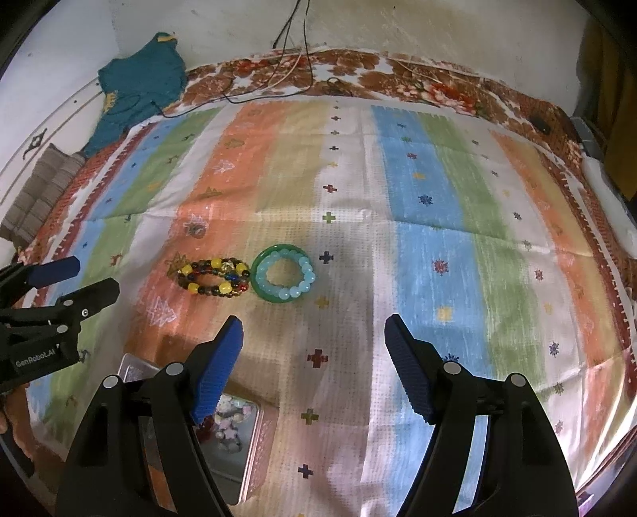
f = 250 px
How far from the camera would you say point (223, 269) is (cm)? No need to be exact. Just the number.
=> 28
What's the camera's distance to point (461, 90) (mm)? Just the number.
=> 539
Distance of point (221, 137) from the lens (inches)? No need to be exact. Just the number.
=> 17
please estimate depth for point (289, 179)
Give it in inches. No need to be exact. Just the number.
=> 14
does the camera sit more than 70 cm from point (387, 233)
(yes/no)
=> No.
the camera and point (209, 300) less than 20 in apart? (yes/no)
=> Yes.
